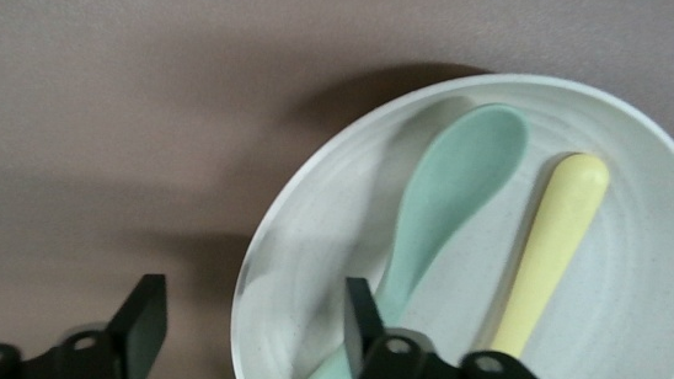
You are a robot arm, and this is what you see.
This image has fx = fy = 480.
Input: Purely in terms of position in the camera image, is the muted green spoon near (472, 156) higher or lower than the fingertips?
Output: higher
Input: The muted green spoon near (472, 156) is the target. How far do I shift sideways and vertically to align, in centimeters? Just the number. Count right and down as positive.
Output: (8.3, -5.3)
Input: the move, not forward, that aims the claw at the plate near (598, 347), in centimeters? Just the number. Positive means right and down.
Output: (16.1, 4.4)
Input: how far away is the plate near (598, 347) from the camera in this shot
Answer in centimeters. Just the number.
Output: 22.6
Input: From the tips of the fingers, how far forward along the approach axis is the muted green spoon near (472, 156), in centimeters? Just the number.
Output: 2.4
